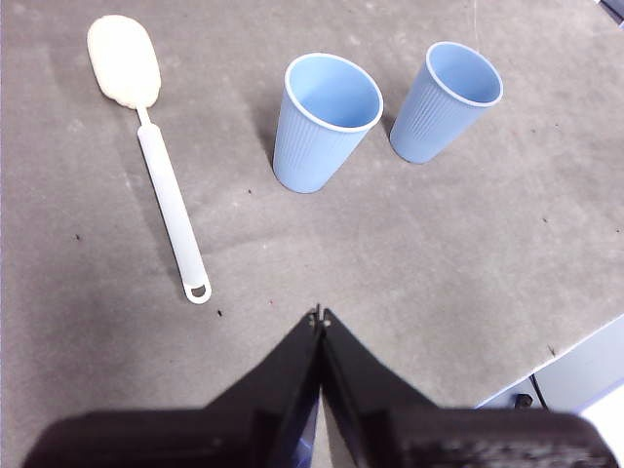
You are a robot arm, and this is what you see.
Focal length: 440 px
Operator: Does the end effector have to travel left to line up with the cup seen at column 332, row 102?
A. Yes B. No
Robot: B
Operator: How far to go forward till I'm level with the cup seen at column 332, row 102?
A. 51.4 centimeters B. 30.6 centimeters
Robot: B
